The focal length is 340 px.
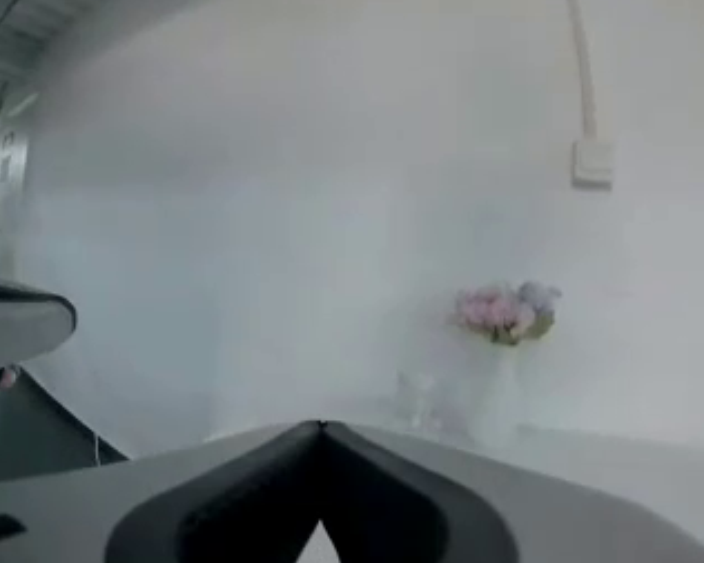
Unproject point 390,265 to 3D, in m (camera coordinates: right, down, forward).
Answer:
(0.094, -0.037, 0.807)

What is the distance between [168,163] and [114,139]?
0.463m

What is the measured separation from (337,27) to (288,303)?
0.821 meters

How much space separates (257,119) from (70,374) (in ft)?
5.327

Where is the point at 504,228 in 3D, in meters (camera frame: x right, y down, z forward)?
(0.340, -0.116, 0.712)

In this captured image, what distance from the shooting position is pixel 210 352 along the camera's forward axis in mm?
1021

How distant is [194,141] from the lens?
1.039 m

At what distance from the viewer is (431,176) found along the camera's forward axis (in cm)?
76.6

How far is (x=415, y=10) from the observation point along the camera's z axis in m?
0.754

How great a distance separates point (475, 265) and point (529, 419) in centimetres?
36.9

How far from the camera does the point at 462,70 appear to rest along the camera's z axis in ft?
2.378

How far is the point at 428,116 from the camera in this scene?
0.761m

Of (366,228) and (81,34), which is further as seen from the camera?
(81,34)

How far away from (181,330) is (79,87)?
1.647 meters

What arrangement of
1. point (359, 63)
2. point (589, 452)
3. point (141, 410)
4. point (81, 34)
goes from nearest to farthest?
1. point (589, 452)
2. point (359, 63)
3. point (141, 410)
4. point (81, 34)

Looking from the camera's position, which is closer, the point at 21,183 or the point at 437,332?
the point at 437,332

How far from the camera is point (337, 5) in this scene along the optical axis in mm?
835

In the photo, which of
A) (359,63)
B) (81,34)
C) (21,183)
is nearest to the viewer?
(359,63)

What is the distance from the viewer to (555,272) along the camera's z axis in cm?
67.6

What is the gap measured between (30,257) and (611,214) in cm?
278.8

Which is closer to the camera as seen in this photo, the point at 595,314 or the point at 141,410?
the point at 595,314

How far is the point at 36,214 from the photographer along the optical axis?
157.7 cm

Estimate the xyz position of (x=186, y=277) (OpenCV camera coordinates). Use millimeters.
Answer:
(-558, -11, 1057)
